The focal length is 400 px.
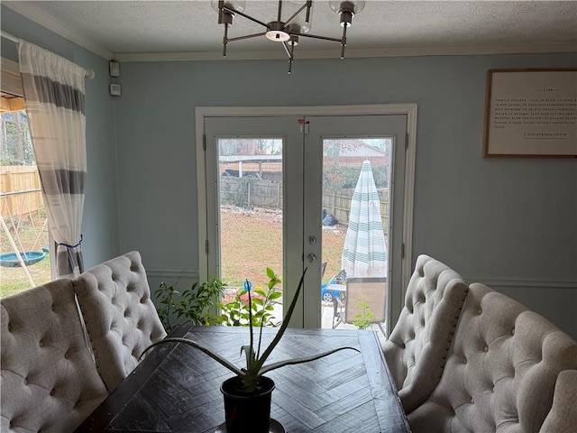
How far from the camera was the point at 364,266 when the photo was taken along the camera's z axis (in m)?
2.92

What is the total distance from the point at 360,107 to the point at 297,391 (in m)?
1.99

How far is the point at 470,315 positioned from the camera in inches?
57.6

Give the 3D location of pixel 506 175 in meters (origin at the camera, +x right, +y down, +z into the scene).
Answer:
(1.50, -0.28, 2.75)

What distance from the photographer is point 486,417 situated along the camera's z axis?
123cm

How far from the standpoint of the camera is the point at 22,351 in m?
1.25

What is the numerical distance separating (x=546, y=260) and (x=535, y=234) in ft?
0.66

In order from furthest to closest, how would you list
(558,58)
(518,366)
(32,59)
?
(558,58) > (32,59) > (518,366)

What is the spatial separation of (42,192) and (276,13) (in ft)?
5.22

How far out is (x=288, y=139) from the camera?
9.34 ft

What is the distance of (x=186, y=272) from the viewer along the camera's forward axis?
3.04 m

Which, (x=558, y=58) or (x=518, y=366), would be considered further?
(x=558, y=58)

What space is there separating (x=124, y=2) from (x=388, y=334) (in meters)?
2.66

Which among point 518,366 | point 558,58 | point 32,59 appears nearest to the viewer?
point 518,366

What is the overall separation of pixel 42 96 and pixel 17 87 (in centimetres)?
12

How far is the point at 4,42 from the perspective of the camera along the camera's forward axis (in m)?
1.97

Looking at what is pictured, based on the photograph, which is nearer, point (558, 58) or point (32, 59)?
point (32, 59)

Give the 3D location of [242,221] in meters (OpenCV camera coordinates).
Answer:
(-0.34, 0.04, 2.97)

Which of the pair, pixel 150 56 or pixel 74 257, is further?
pixel 150 56

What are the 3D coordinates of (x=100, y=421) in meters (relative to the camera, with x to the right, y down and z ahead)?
(-0.56, 0.61, 1.18)

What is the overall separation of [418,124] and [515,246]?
3.57 ft

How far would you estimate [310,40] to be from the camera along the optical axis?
2.57m

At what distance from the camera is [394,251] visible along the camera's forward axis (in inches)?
113
